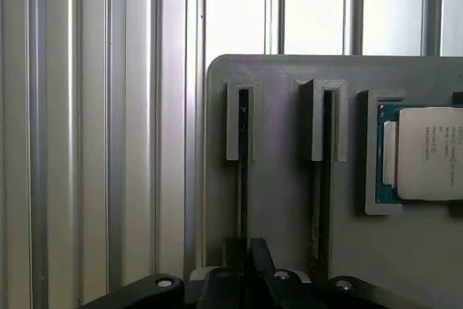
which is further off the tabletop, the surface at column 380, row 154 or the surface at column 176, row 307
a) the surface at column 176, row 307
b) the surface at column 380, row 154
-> a
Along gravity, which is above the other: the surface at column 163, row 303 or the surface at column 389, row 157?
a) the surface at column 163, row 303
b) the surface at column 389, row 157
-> a
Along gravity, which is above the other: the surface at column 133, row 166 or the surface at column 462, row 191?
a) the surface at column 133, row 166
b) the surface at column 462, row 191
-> b
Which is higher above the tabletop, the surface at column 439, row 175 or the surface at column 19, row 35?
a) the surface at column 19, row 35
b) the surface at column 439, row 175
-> b
